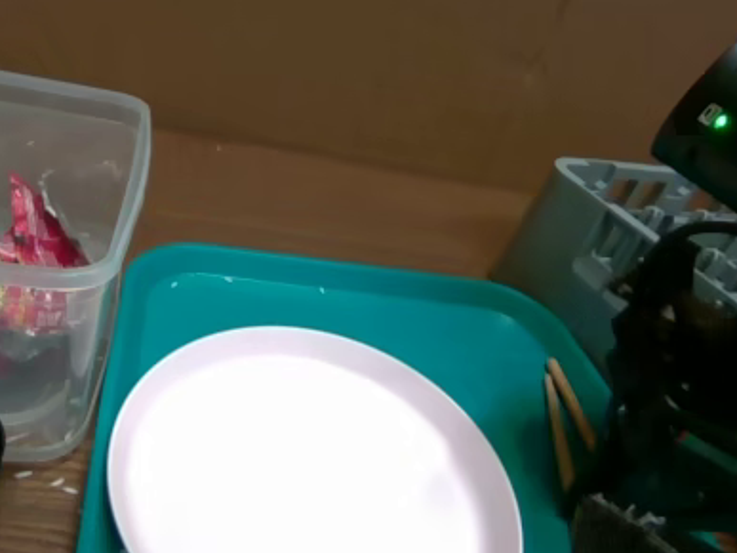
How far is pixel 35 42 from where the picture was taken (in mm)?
516

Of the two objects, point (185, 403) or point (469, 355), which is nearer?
point (185, 403)

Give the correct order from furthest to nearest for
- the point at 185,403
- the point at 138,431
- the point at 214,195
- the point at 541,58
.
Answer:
the point at 541,58
the point at 214,195
the point at 185,403
the point at 138,431

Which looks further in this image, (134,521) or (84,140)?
(84,140)

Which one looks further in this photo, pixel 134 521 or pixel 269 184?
pixel 269 184

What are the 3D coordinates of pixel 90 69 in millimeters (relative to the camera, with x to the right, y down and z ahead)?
(-253, -189, 539)

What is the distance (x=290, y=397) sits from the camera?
32.5cm

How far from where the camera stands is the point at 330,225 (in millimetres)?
515

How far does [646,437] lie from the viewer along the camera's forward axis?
25.4 cm

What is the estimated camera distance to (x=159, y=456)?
0.265 metres

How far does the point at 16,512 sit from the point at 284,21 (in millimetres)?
458

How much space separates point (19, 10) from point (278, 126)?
0.817 feet

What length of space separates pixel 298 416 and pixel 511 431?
5.11 inches

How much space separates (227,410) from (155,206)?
8.63 inches

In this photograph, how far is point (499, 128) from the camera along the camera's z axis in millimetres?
653

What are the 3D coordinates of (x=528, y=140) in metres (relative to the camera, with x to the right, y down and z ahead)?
(0.160, -0.139, 0.666)

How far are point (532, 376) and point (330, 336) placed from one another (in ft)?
0.492

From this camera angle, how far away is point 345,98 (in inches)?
23.66

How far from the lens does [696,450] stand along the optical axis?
24.7cm

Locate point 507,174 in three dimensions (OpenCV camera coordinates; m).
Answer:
(0.143, -0.107, 0.685)

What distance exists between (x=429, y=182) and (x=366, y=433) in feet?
1.248

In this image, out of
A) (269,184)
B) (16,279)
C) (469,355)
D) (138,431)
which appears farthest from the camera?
(269,184)

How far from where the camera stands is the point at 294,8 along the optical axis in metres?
0.546
